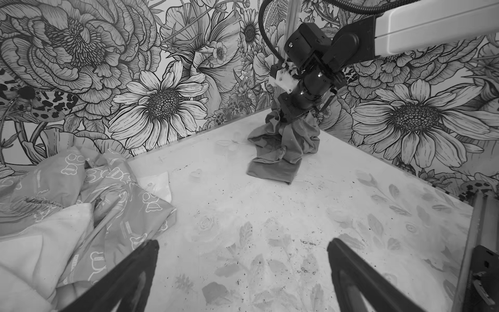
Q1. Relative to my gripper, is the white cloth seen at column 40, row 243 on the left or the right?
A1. Left

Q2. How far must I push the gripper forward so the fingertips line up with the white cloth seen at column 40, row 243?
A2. Around 112 millimetres

